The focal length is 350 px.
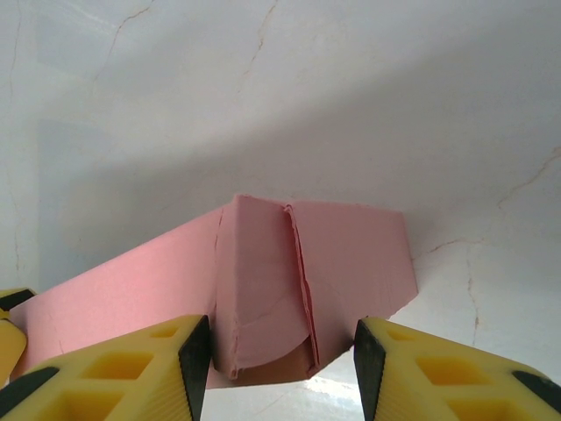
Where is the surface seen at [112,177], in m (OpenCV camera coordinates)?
(-0.143, -0.028, 0.294)

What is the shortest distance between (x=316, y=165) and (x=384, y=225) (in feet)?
0.202

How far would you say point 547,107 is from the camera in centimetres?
13.4

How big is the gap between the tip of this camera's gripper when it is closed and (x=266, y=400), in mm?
136

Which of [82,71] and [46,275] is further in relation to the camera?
[46,275]

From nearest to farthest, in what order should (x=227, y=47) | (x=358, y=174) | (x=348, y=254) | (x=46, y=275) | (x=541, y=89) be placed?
(x=348, y=254)
(x=541, y=89)
(x=358, y=174)
(x=227, y=47)
(x=46, y=275)

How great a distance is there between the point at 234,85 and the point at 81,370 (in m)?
0.193

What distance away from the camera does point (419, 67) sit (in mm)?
160

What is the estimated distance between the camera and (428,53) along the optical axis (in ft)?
0.519

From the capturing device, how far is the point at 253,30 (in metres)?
0.214

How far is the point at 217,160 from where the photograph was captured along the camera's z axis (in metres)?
0.228

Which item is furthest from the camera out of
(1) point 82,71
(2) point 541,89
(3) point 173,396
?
(1) point 82,71

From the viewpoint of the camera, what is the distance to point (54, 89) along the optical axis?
35.3 cm

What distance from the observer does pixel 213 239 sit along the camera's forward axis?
0.308ft

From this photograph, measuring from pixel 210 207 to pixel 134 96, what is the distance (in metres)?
0.125

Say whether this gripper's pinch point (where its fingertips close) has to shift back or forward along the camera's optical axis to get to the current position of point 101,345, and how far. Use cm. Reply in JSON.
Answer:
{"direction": "back", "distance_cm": 2.1}

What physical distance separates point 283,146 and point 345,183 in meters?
0.045

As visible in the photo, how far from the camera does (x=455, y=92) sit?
0.152 meters

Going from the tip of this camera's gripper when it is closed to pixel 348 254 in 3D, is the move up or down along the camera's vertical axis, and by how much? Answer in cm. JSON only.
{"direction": "up", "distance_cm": 2.0}

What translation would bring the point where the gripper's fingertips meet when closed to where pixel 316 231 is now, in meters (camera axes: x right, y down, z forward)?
(0.009, -0.028, 0.003)

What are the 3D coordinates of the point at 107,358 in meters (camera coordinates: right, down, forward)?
(-0.035, 0.030, 0.069)

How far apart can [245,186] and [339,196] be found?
0.063 m

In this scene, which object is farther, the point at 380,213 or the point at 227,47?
the point at 227,47

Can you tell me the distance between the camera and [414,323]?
0.525ft

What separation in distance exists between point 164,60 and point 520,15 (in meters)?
0.223

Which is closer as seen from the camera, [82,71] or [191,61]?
[191,61]

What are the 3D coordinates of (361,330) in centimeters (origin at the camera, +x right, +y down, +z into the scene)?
(2.2, 3.1, 9.0)
